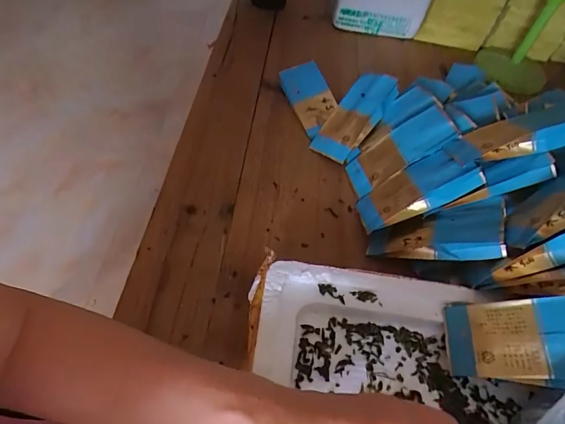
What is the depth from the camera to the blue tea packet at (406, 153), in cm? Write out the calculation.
Edge pixels: (349, 181), (450, 117)
Physical size parallel to the image plane ≈ 13.8 cm
Size in the image = sqrt((450 - 349)^2 + (181 - 117)^2) = 120 px
Focal length ≈ 390 px
Depth = focal length * physical size / size in the image = 390 * 13.8 / 120 = 44.9 cm
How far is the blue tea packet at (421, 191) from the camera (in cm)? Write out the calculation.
Edge pixels: (361, 221), (477, 163)
Physical size parallel to the image plane ≈ 14.3 cm
Size in the image = sqrt((477 - 361)^2 + (221 - 163)^2) = 130 px
Depth = focal length * physical size / size in the image = 390 * 14.3 / 130 = 42.9 cm
